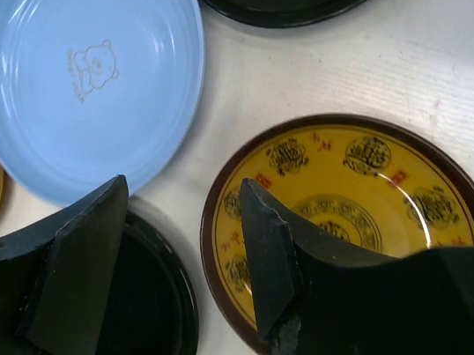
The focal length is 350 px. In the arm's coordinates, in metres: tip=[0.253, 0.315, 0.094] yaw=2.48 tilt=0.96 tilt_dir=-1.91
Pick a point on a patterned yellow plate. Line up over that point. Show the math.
Patterned yellow plate: pixel (368, 181)
Going straight down, the gripper lands at: (230, 177)
Offset right in the image ~ 0.076 m
Offset up in the image ~ 0.001 m
Image right, in the arm's axes = (cos(yaw), sin(yaw)) = (cos(2.48), sin(2.48)) = (-0.789, 0.614)
Image up, in the arm's axes = (-sin(yaw), cos(yaw)) = (-0.614, -0.789)
Move = offset right * image right + offset up * image up = 0.076 * (-0.789, 0.614) + 0.001 * (-0.614, -0.789) = (-0.061, 0.046) m
New position = tip + move = (0.253, 0.315) + (-0.061, 0.046) = (0.192, 0.361) m
Length of the move = sqrt((-0.061)**2 + 0.046**2) = 0.076 m
Lined up before the move (within 0.02 m)? 0.076 >= 0.02, so no
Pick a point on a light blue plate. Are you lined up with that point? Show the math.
Light blue plate: pixel (90, 53)
Going straight down, the gripper lands at: (230, 177)
Offset right in the image ~ -0.115 m
Offset up in the image ~ 0.089 m
Image right, in the arm's axes = (cos(yaw), sin(yaw)) = (cos(2.48), sin(2.48)) = (-0.789, 0.614)
Image up, in the arm's axes = (-sin(yaw), cos(yaw)) = (-0.614, -0.789)
Move = offset right * image right + offset up * image up = -0.115 * (-0.789, 0.614) + 0.089 * (-0.614, -0.789) = (0.036, -0.141) m
New position = tip + move = (0.253, 0.315) + (0.036, -0.141) = (0.289, 0.174) m
Length of the move = sqrt(0.036**2 + (-0.141)**2) = 0.146 m
Lined up (within 0.02 m)? 0.146 >= 0.02, so no
